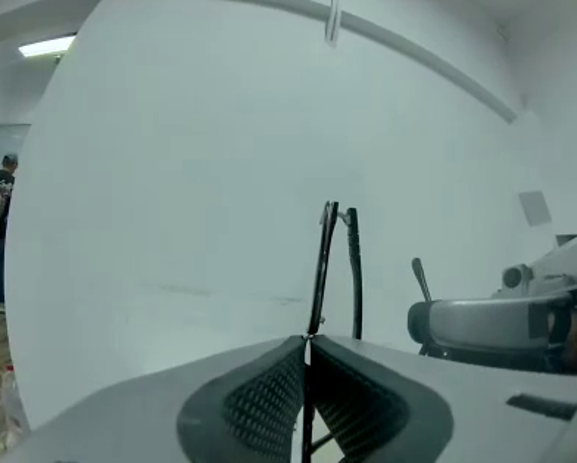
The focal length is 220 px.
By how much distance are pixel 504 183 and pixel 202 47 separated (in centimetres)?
154.4

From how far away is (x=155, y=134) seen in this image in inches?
23.06

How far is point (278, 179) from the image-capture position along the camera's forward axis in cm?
65.1

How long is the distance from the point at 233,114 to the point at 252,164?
17.7 centimetres

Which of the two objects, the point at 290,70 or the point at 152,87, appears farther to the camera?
the point at 290,70

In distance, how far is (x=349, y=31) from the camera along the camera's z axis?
0.74 m

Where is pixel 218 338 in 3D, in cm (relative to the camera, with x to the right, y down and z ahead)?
(-20.3, 30.7, 59.5)

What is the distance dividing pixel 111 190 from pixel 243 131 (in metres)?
0.43

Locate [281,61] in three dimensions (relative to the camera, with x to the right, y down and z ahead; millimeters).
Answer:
(-30, -602, 672)

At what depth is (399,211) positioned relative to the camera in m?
0.73

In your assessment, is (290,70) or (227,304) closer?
(227,304)

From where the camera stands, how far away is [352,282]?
2.229 ft

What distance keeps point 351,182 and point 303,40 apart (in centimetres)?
59.2

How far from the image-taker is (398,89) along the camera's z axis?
0.77 m

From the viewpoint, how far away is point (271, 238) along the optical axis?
0.64 metres

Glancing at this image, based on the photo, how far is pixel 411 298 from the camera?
72.2cm
